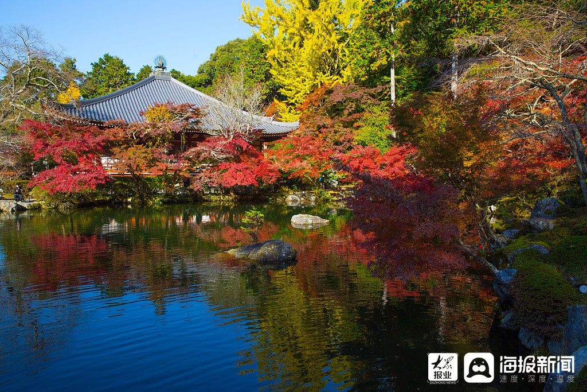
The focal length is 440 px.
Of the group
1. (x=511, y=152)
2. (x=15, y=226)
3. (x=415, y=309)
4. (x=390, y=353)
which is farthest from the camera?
(x=15, y=226)

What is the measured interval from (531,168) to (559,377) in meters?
5.22

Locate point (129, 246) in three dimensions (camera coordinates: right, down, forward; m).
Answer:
(-4.36, 1.34, 11.66)

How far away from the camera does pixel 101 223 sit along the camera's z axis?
15.8 metres

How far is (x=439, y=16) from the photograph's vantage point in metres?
20.7

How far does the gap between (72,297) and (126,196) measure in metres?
16.3

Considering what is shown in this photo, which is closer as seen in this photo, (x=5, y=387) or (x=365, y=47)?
(x=5, y=387)

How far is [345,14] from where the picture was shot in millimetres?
30078

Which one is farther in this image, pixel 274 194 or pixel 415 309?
pixel 274 194

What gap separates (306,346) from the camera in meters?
5.48

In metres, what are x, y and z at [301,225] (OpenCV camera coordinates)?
(0.29, 1.04, 15.32)

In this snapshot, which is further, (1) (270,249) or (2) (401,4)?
(2) (401,4)

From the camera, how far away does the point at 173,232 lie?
45.7 feet

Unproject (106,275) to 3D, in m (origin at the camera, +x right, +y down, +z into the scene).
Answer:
(-3.71, 1.58, 8.68)

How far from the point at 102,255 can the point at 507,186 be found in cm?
888

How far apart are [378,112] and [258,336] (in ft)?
64.7

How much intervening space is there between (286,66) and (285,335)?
1177 inches

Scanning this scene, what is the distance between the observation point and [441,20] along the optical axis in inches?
814

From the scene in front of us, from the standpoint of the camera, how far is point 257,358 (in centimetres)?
519

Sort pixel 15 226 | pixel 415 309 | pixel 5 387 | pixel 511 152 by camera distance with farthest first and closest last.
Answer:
1. pixel 15 226
2. pixel 511 152
3. pixel 415 309
4. pixel 5 387

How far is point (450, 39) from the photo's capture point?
19.8 meters

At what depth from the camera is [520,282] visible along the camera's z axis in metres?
5.34

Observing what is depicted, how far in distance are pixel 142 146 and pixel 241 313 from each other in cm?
1763
